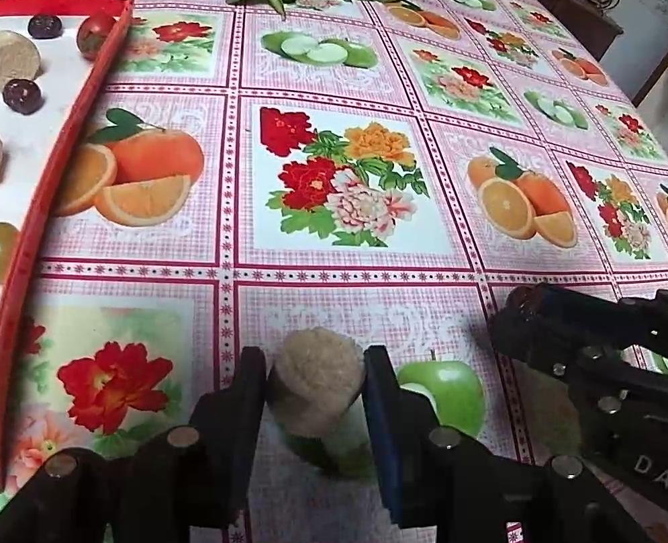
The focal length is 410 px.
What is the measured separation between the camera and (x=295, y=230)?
7.12 inches

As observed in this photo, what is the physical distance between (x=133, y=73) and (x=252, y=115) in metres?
0.084

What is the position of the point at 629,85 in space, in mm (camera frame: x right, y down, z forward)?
(1257, -751, 1271)

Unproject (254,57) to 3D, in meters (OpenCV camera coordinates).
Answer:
(-0.051, -0.141, 0.243)

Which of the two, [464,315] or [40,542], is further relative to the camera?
[464,315]

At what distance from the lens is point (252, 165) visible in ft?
0.637

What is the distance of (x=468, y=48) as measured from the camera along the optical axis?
1.156ft

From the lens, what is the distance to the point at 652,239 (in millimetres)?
275

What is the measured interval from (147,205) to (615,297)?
0.912 ft

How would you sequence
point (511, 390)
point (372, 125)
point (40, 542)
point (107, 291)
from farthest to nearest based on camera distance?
point (372, 125) → point (511, 390) → point (107, 291) → point (40, 542)

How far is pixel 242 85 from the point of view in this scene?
0.225 metres

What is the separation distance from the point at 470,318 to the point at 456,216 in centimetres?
6.1

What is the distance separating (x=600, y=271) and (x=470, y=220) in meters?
0.107

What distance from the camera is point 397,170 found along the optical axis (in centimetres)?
22.1

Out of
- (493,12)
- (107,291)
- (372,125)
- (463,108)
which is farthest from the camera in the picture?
(493,12)

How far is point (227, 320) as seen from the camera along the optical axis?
0.152 metres

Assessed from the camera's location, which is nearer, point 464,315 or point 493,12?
point 464,315

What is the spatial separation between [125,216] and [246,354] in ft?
0.307

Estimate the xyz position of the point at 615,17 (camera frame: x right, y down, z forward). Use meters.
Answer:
(1.207, -1.030, 1.178)

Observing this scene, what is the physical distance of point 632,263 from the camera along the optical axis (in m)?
0.250

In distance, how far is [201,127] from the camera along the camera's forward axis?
200 millimetres

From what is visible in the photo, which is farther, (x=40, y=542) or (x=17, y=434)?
(x=17, y=434)

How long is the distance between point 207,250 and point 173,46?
167 millimetres
